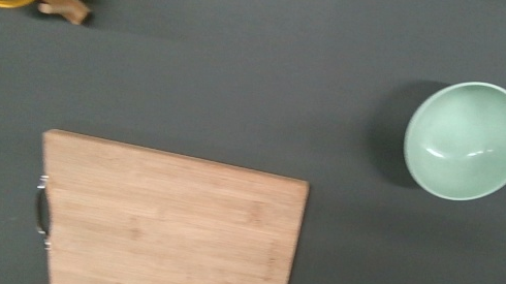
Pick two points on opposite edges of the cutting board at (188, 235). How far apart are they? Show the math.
Physical size ≈ 33.2 cm
Edge pixels: (49, 208), (294, 257)
Size in the image = √((294 - 49)² + (257 - 208)²) = 250 px
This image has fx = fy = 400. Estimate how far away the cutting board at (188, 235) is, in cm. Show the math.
Distance from the camera = focal length · physical size / size in the image = 400 · 33.2 / 250 = 53.1 cm
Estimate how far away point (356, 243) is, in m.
0.544
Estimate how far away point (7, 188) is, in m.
0.528
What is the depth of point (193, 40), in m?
0.457
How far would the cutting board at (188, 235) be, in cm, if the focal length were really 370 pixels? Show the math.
Distance from the camera = focal length · physical size / size in the image = 370 · 33.2 / 250 = 49.1 cm
